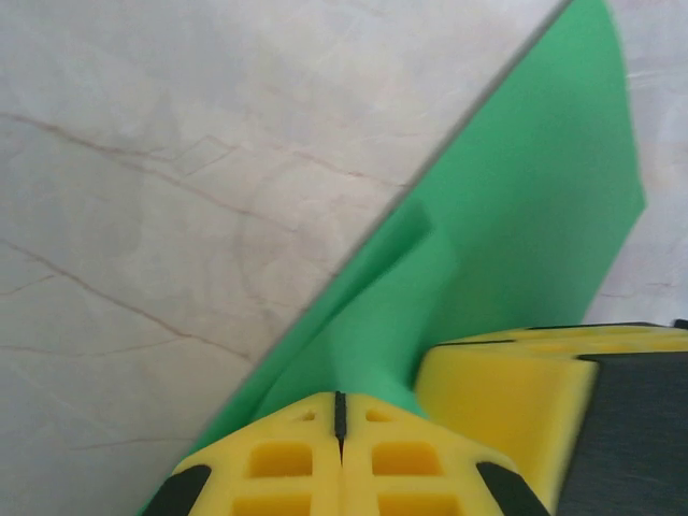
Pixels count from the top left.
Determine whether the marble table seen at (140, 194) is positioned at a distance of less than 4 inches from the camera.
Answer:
Yes.
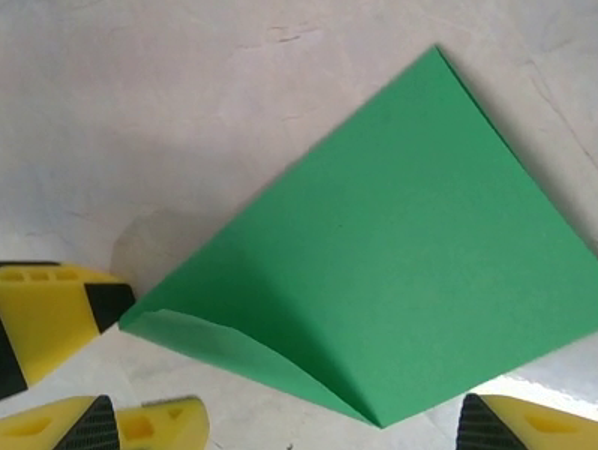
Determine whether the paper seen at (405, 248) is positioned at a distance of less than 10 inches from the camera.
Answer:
Yes.
